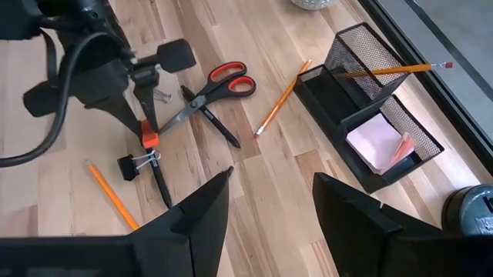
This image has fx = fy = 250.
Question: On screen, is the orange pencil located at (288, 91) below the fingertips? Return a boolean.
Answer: false

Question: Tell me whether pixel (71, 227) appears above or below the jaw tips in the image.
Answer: below

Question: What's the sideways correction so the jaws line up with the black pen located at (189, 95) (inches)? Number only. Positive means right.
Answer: -4.3

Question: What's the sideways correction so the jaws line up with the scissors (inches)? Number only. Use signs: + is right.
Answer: -2.4

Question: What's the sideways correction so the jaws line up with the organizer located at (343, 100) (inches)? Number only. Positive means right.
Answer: 5.1

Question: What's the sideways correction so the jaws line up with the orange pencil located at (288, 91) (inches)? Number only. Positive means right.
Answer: 2.0

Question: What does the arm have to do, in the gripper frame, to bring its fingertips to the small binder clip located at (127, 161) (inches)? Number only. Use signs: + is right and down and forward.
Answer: (-7.1, 3.7, 8.3)

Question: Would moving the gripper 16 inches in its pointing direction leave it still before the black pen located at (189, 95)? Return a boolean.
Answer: false

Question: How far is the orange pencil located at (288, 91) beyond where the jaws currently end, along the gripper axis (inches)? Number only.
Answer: 12.5

